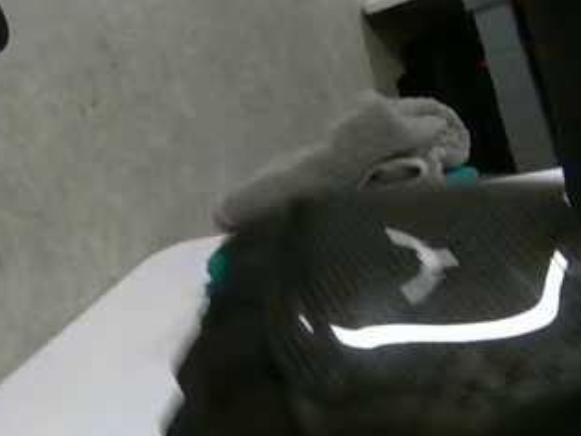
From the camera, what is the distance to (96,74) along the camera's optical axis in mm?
915

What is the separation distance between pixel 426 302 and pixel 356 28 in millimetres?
1583

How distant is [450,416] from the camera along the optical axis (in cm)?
16.8

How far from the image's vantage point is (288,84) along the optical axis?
1353 mm

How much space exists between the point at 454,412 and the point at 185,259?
2.383 ft

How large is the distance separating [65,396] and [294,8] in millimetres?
998

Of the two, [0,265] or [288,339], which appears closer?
[288,339]

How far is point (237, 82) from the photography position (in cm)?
120.0

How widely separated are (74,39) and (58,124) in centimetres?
12.2

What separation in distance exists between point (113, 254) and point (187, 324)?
24.8 centimetres

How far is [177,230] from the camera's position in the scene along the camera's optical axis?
3.318ft

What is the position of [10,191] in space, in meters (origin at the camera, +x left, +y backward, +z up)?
(0.306, -0.770, 0.029)

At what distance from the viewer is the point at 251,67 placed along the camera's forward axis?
1.249 m

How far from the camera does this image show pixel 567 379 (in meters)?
0.173

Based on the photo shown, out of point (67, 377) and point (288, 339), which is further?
point (67, 377)

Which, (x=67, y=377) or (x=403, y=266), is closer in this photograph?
(x=403, y=266)

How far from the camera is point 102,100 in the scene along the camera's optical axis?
0.915 m

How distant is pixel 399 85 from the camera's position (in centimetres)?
186.2

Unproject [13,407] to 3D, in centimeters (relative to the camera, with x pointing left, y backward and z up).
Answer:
(25.3, -65.2, -17.3)

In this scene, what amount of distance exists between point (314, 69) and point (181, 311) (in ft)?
2.802

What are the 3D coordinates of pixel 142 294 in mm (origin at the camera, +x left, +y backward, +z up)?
(168, -816, -86)
